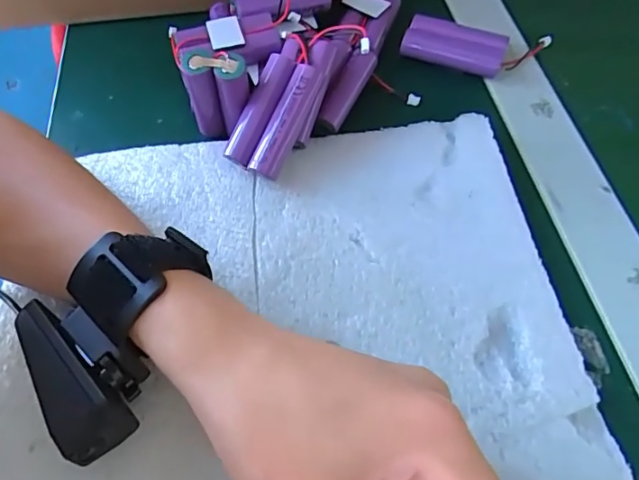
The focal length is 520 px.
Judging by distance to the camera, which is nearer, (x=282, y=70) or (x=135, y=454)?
(x=135, y=454)

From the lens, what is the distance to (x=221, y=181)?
0.988ft

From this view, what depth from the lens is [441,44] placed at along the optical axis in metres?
0.37

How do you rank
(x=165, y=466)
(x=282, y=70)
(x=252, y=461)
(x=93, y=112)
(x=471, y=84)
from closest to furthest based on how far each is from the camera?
(x=252, y=461), (x=165, y=466), (x=282, y=70), (x=93, y=112), (x=471, y=84)

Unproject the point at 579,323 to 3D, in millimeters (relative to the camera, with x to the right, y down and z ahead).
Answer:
(126, 41, 289)

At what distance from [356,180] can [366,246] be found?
4.3 cm

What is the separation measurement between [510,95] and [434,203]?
4.66 inches

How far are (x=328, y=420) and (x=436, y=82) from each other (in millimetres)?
272

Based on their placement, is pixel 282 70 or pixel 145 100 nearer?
pixel 282 70

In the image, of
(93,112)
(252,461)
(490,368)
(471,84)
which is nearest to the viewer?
(252,461)

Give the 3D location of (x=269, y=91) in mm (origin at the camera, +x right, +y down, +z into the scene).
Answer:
(-30, -85, 295)

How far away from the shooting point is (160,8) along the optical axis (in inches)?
15.45

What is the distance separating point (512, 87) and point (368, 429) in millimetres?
285

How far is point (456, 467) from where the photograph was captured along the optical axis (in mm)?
166

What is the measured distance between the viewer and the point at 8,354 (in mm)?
240

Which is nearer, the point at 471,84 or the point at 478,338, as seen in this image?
the point at 478,338

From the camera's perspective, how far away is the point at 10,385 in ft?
0.76

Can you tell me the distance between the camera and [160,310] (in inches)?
7.36

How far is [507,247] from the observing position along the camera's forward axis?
0.953 ft

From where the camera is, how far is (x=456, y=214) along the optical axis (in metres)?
0.30

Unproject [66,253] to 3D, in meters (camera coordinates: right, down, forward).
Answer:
(-0.112, 0.006, 0.216)

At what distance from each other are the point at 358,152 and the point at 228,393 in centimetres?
19.4

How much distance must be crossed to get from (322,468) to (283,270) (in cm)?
12.4
